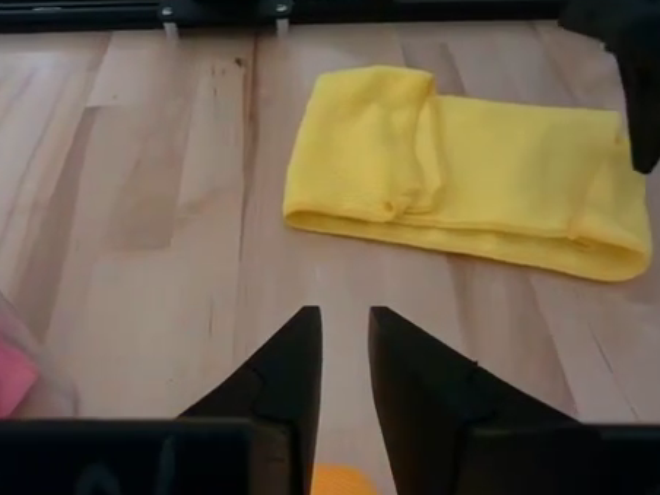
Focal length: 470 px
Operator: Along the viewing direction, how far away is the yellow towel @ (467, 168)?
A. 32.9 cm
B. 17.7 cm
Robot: A
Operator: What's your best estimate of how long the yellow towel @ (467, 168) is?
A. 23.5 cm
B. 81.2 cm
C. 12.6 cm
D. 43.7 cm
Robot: A
